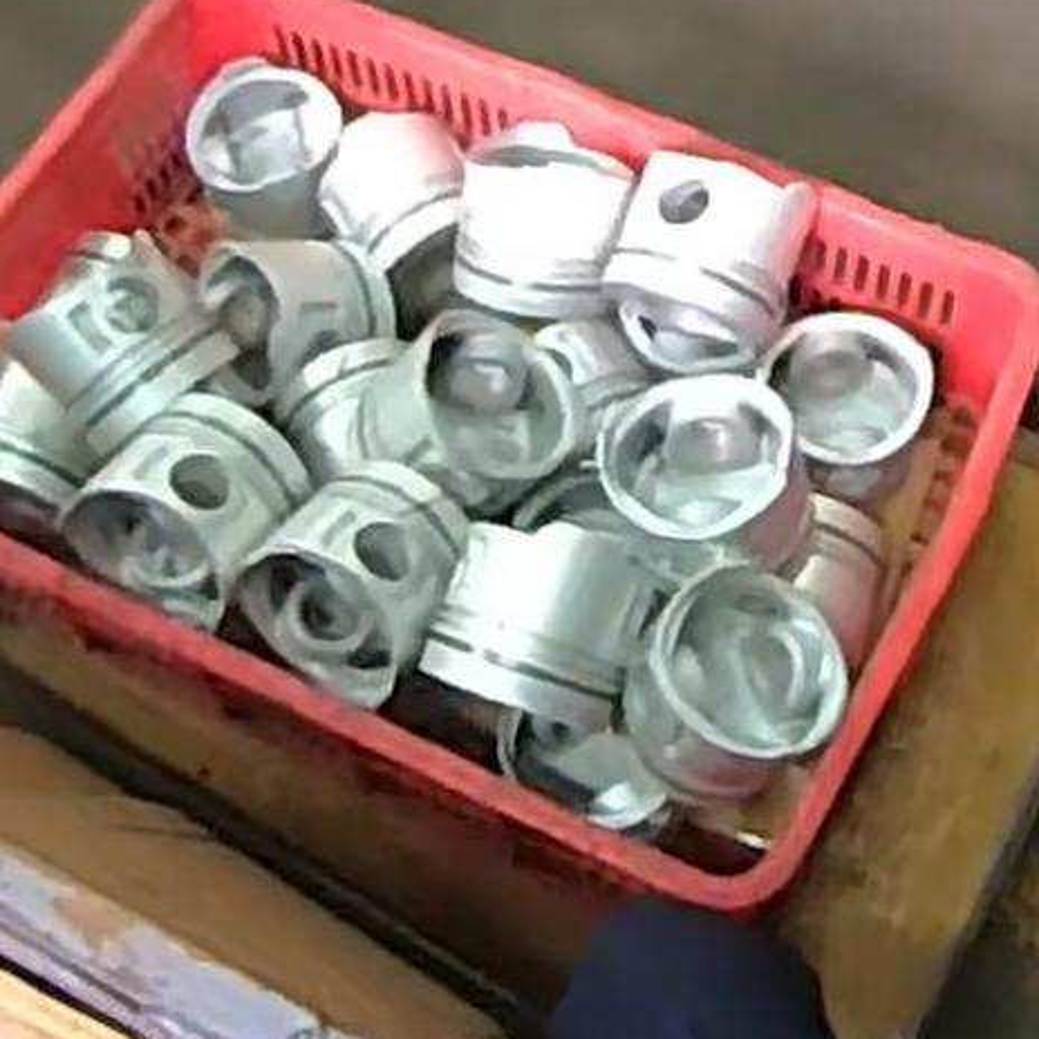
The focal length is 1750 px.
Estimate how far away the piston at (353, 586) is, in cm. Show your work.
Opposite edges: (429, 479), (291, 673)
Real size ≈ 13.1 cm
Size in pixels = √((429 - 291)² + (673 - 479)²) = 238 px
Distance from the camera = focal length × real size / size in pixels = 1750 × 13.1 / 238 = 96.3 cm
